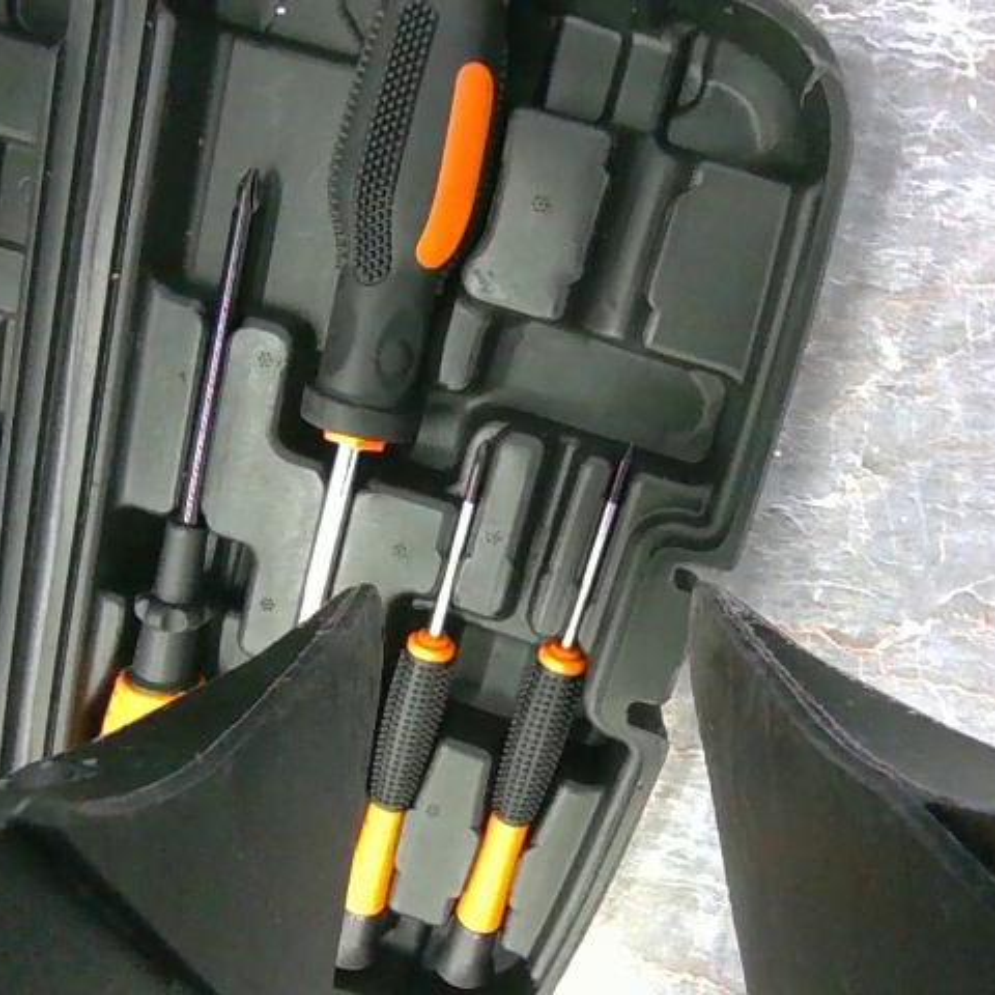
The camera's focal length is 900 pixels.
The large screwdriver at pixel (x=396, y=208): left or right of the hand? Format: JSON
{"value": "left"}
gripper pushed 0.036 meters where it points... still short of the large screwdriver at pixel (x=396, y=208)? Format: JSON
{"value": true}
